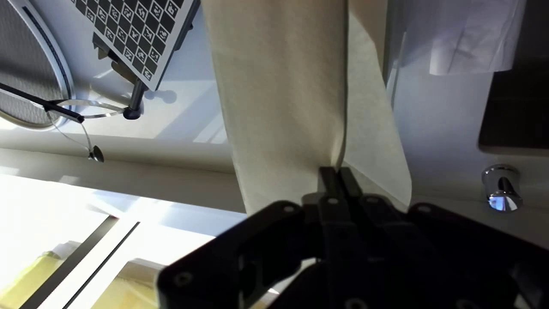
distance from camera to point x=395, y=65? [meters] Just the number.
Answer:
0.428
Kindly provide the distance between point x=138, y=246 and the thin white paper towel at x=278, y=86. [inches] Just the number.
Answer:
33.5
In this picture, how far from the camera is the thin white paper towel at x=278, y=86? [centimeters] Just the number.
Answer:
16.4
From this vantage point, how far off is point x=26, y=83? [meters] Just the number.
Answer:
0.700
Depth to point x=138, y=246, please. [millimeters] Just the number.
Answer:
868
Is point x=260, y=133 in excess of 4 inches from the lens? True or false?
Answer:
true
